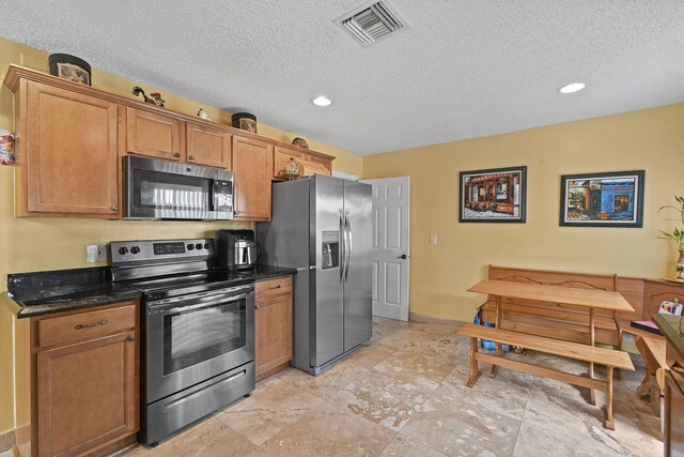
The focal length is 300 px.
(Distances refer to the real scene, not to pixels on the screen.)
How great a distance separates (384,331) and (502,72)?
3.14m

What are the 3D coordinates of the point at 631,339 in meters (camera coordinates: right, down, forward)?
(2.94, 1.13, 3.06)

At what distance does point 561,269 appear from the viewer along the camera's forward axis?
340 centimetres

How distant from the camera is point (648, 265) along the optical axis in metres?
2.97

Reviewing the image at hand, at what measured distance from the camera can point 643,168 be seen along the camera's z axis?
9.78 ft

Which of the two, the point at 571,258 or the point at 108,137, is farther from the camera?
the point at 571,258

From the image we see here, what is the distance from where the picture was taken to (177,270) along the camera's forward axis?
258 cm

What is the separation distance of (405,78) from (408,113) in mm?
790

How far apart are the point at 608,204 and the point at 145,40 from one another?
14.1 feet

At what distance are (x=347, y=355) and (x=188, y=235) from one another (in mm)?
2003

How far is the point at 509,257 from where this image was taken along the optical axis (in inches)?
146

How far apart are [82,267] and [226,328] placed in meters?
1.08

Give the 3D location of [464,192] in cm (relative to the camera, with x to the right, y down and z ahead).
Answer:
(164, -49, 404)

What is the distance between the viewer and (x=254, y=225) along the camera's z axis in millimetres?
3244

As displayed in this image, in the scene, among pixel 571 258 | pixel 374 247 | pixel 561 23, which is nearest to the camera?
pixel 561 23

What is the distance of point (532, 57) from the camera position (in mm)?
2072

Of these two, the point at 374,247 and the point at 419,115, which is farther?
the point at 374,247

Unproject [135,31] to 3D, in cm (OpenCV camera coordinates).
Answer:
(-124, -118, 181)

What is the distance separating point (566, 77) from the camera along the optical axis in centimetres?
234

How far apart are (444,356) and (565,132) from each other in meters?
2.81

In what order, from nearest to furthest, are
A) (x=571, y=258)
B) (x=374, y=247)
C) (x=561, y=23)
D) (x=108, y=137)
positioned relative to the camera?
(x=561, y=23), (x=108, y=137), (x=571, y=258), (x=374, y=247)

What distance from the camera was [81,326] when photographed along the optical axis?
1636mm

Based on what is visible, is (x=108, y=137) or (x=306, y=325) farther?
(x=306, y=325)
